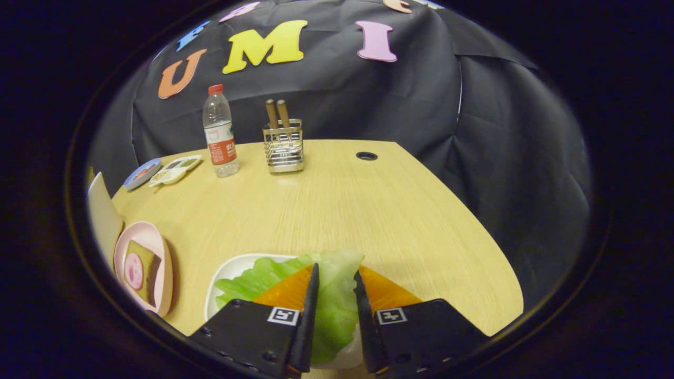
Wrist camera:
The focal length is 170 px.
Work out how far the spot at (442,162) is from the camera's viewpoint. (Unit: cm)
73.7 centimetres.
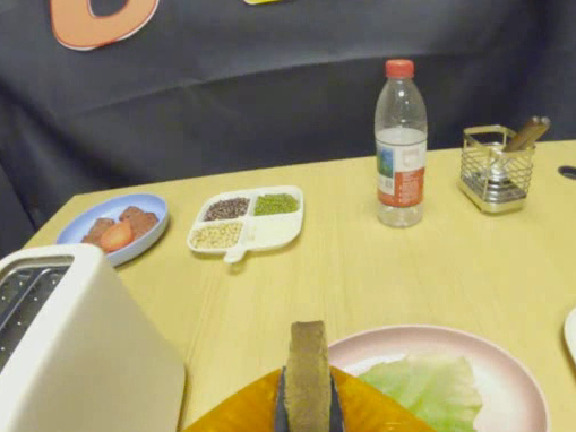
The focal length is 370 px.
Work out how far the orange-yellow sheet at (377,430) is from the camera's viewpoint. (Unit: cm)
9.0 centimetres.
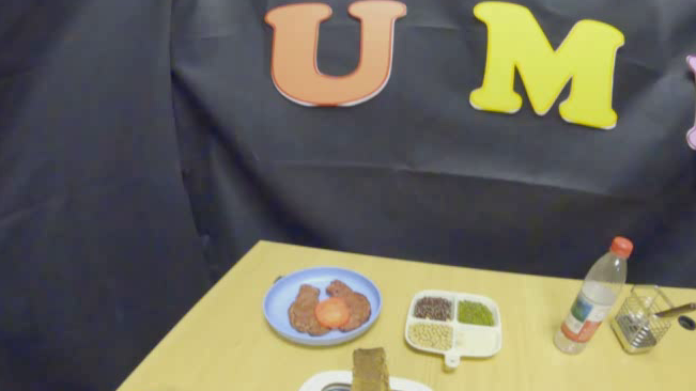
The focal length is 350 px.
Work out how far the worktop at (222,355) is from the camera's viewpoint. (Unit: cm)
46.4 centimetres.
